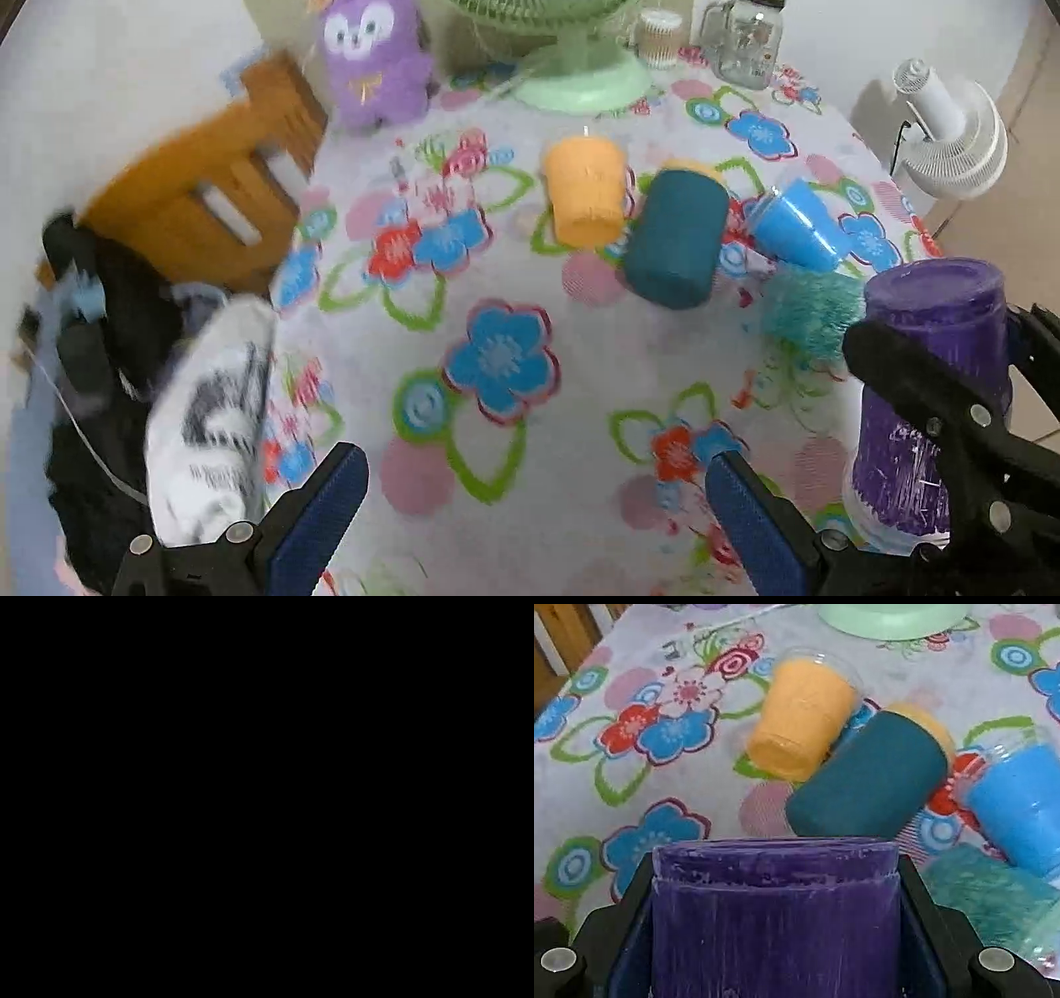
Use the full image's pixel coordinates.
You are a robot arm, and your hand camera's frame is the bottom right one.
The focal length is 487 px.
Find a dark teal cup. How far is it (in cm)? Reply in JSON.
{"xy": [871, 784], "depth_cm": 28.9}
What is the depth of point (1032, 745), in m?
0.262
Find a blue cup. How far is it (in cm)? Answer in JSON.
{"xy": [1035, 811], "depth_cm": 24.7}
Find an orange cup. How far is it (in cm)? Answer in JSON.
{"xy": [803, 721], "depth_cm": 33.7}
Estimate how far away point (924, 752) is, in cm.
29.7
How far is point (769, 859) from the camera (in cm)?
8.3
